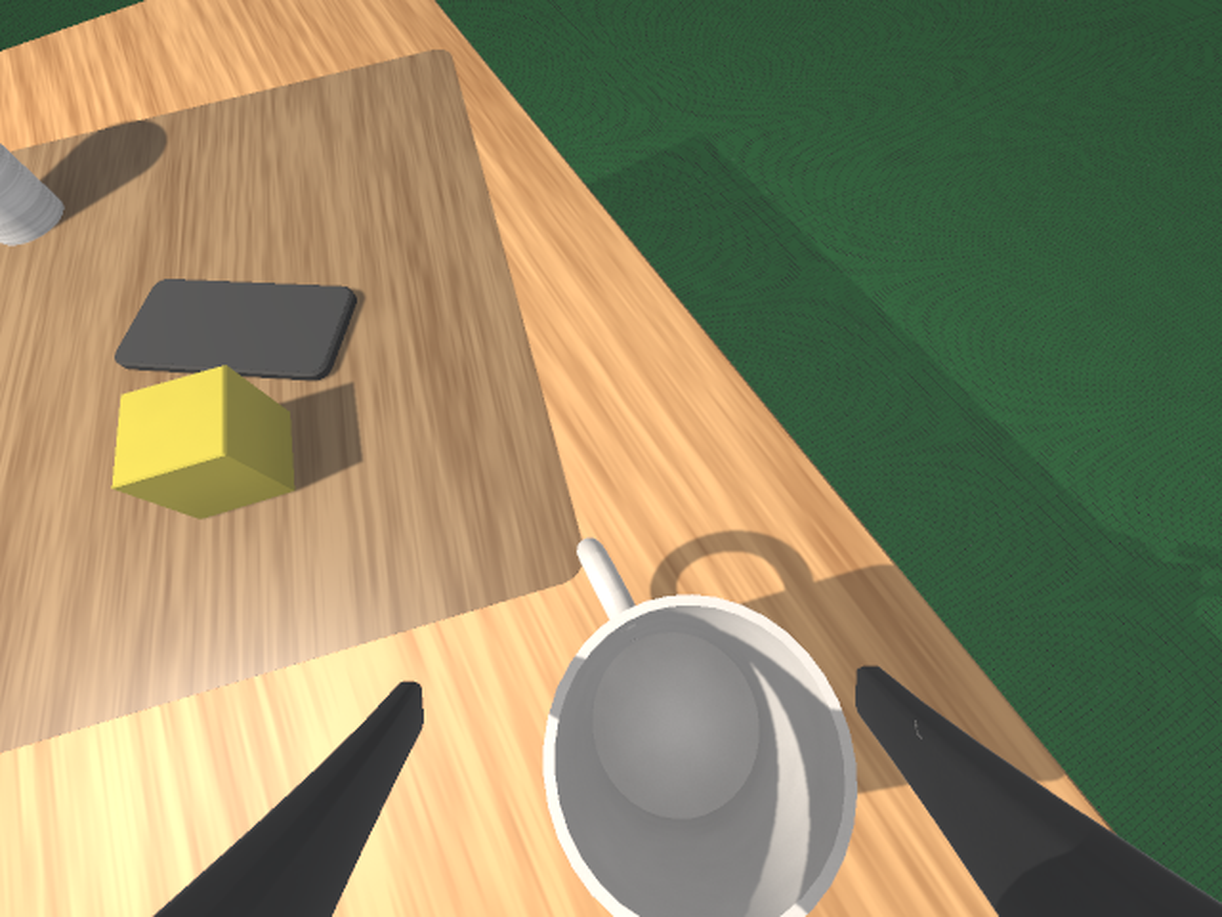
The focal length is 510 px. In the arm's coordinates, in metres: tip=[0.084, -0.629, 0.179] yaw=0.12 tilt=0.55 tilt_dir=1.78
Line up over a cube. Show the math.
Cube: pixel (203, 444)
Spot straight below the gripper: (642, 684)
Error right in the picture ≈ -0.205 m
Error up in the picture ≈ 0.113 m
Picture right, in the arm's axes = (cos(yaw), sin(yaw)) = (cos(0.12), sin(0.12)) = (0.993, 0.120)
Picture up, in the arm's axes = (-sin(yaw), cos(yaw)) = (-0.120, 0.993)
Move = error right × picture right + error up × picture up = -0.205 × (0.993, 0.120) + 0.113 × (-0.120, 0.993) = (-0.217, 0.088) m
Target = tip + move = (0.084, -0.629) + (-0.217, 0.088) = (-0.133, -0.541) m
Distance to move = √((-0.217)² + 0.088²) = 0.234 m
Lined up before moving (within 0.02 m)? 0.234 ≥ 0.02, so no
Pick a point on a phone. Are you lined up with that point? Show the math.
Phone: pixel (239, 329)
Spot straight below the gripper: (642, 684)
Error right in the picture ≈ -0.250 m
Error up in the picture ≈ 0.219 m
Picture right, in the arm's axes = (cos(yaw), sin(yaw)) = (cos(0.12), sin(0.12)) = (0.993, 0.120)
Picture up, in the arm's axes = (-sin(yaw), cos(yaw)) = (-0.120, 0.993)
Move = error right × picture right + error up × picture up = -0.250 × (0.993, 0.120) + 0.219 × (-0.120, 0.993) = (-0.275, 0.187) m
Target = tip + move = (0.084, -0.629) + (-0.275, 0.187) = (-0.191, -0.442) m
Distance to move = √((-0.275)² + 0.187²) = 0.333 m
Lined up (within 0.02 m)? 0.333 ≥ 0.02, so no
